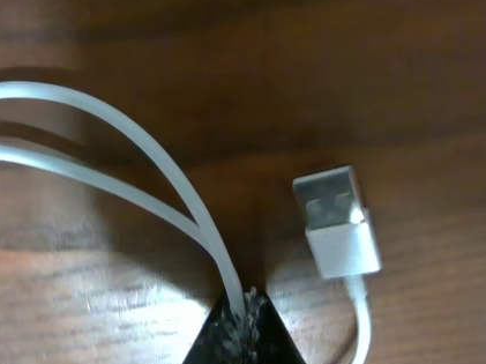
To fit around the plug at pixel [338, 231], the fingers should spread 1.5 centimeters.
